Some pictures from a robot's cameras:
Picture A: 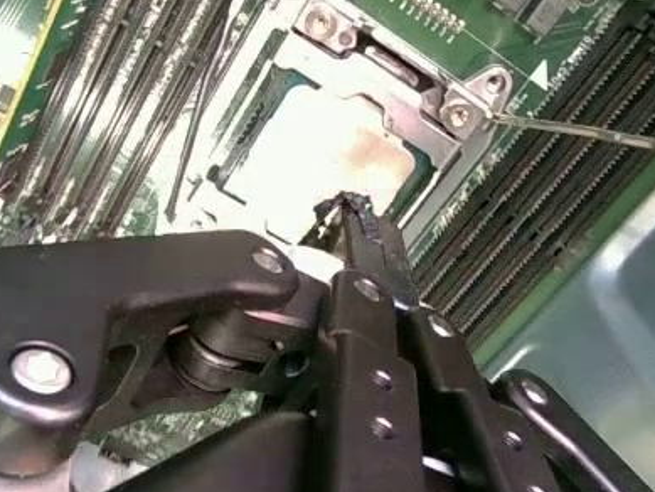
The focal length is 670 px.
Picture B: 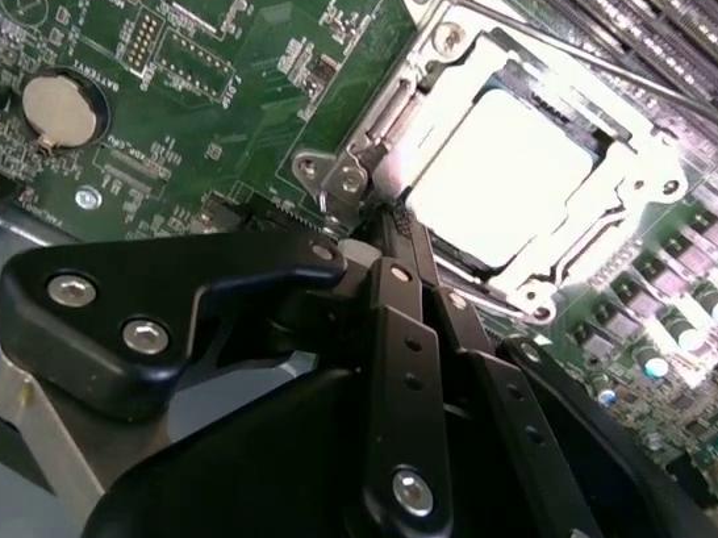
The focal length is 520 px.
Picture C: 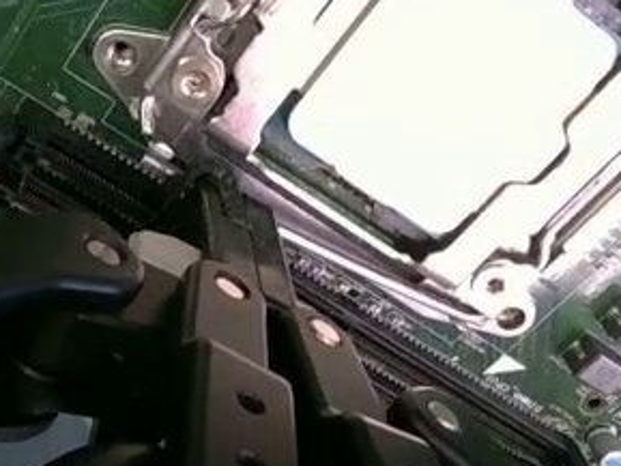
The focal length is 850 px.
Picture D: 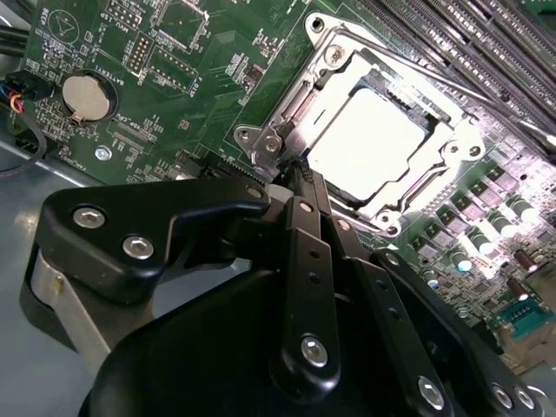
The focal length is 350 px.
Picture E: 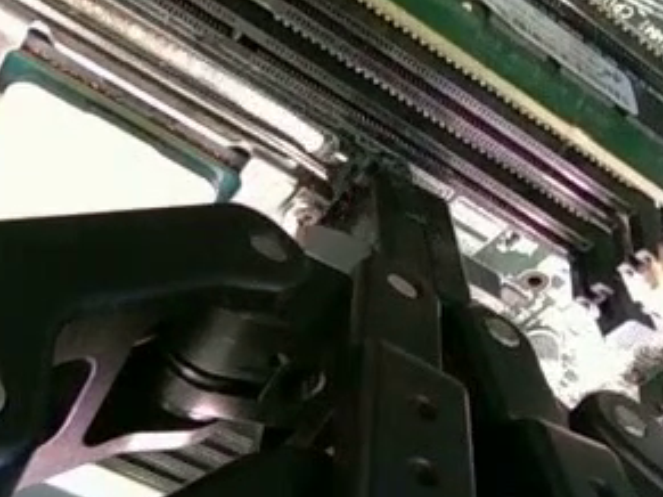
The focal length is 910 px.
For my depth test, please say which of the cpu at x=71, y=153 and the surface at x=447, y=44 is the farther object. The cpu at x=71, y=153
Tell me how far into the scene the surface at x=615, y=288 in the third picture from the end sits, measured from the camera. ~184 millimetres
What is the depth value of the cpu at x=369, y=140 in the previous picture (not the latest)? ~155 millimetres
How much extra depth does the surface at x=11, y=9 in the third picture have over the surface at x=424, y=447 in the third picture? ~36 millimetres
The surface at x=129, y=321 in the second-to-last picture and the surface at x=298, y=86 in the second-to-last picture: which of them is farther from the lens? The surface at x=298, y=86 in the second-to-last picture
